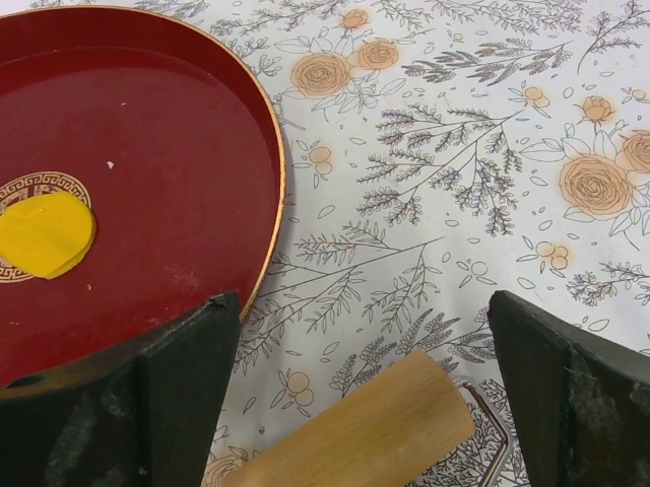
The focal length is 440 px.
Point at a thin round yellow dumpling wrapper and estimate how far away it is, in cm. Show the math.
Pixel: (43, 233)
Endpoints: (17, 268), (73, 196)
Apparent size = √((73 - 17)² + (268 - 196)²) = 91 px
Physical size ≈ 4.7 cm
Distance = focal length × physical size / apparent size = 440 × 4.7 / 91 = 22.7 cm
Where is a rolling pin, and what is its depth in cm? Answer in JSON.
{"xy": [369, 445], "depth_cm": 15.8}
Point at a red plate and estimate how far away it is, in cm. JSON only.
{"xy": [96, 103], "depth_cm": 27.9}
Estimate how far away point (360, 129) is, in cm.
26.5
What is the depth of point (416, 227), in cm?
23.6
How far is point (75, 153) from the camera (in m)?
0.263
